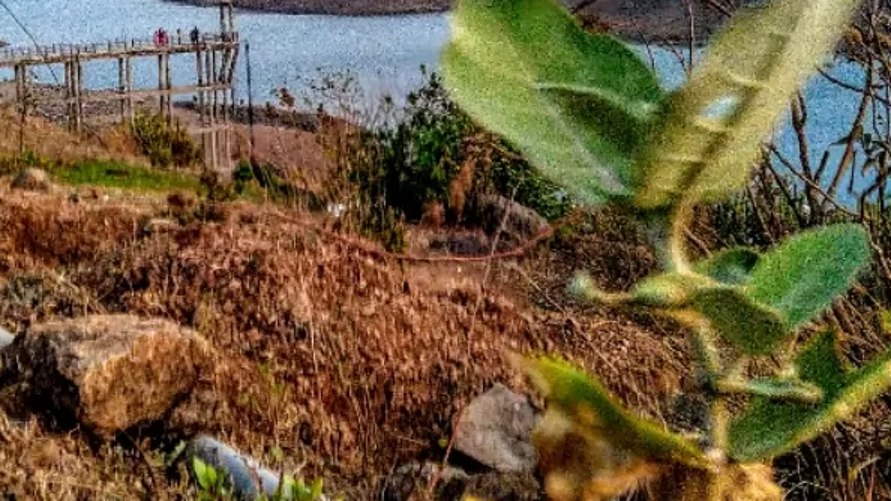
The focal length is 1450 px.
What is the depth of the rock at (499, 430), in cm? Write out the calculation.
Edges: (497, 384), (497, 474)
Actual size ≈ 22.3 cm
Apparent size = 474 - 384 = 90 px
Depth = focal length × actual size / apparent size = 1450 × 22.3 / 90 = 359.3 cm
